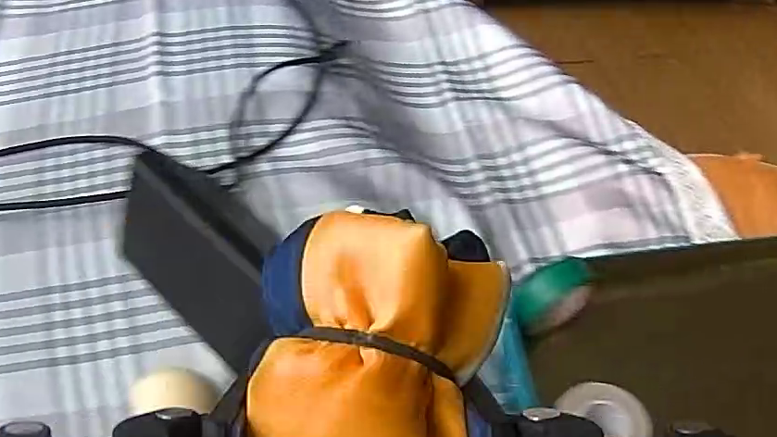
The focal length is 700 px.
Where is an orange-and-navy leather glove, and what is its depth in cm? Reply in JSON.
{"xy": [359, 375], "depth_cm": 11.3}
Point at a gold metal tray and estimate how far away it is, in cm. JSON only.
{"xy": [767, 347], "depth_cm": 34.6}
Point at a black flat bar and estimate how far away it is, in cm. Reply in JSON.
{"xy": [202, 245], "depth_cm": 28.4}
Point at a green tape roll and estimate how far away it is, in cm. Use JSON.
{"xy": [554, 296], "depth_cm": 32.5}
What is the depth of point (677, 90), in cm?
107.8
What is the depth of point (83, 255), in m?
0.338
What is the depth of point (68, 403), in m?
0.288
